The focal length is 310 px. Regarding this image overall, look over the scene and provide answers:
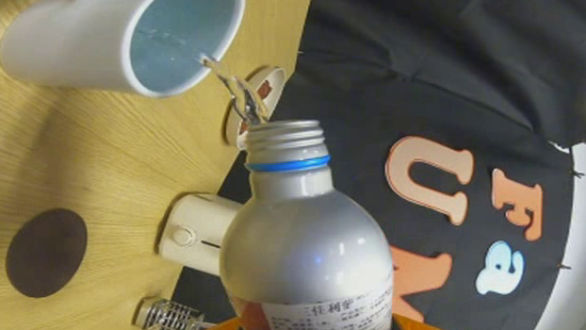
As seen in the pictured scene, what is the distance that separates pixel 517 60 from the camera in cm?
68.9

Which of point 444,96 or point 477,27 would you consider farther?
point 444,96

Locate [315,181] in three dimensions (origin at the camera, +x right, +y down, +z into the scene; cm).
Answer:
(0.7, 0.6, 10.1)

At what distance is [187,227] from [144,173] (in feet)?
0.508

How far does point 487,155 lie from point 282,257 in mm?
1005

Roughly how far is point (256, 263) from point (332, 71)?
846 millimetres

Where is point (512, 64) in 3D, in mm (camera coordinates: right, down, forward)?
(629, -378, 702)

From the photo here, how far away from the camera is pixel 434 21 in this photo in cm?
67.6

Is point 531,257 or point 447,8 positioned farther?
point 531,257

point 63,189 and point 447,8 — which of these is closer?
point 63,189

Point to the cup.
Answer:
[126, 34]

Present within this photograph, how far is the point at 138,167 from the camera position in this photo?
1.044 ft

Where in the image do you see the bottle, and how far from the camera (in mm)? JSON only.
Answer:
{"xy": [305, 255], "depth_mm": 89}

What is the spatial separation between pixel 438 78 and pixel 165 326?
98.7 centimetres

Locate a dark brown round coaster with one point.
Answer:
(46, 253)

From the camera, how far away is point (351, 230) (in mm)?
96

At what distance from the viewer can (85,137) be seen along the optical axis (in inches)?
8.29

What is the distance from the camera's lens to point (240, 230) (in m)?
0.102

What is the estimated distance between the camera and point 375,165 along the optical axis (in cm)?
84.3

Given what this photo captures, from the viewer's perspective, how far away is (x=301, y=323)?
8.8 centimetres
